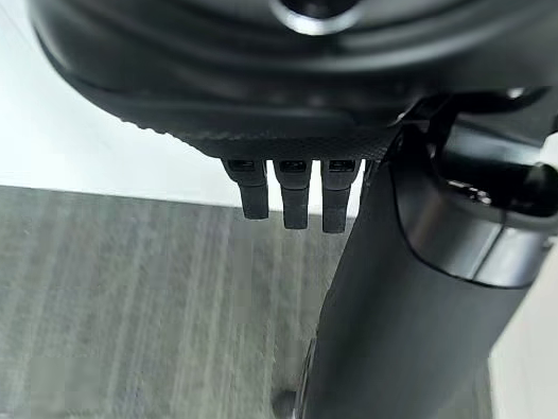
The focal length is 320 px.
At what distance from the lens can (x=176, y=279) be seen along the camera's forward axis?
0.606 meters

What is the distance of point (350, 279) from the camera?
7.3 centimetres

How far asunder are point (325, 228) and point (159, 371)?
0.513 meters

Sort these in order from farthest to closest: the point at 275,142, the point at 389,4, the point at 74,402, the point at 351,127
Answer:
the point at 74,402 > the point at 275,142 > the point at 351,127 > the point at 389,4

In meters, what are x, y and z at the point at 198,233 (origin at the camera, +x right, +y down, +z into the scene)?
(-0.149, 0.047, 0.630)

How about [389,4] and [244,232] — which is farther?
[244,232]

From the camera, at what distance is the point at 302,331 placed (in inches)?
23.15

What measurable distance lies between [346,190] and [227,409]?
0.547 m

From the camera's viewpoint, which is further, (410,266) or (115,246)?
(115,246)

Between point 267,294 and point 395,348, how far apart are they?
55.3cm

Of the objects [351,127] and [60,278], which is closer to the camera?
[351,127]

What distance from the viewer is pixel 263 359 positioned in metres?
0.575

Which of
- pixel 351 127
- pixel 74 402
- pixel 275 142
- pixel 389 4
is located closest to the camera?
pixel 389 4

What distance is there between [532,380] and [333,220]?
0.595 m

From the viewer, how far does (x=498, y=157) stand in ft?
0.186

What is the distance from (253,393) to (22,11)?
0.578 metres

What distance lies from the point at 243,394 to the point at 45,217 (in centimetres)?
46.2

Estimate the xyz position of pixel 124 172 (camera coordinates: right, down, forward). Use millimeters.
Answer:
(-253, -61, 570)

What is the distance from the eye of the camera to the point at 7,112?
43.6cm

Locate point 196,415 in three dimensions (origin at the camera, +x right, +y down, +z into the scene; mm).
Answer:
(-136, 345, 551)

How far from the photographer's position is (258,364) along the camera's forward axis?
573mm

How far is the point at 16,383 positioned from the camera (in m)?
0.540

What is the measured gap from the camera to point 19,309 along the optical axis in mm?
571
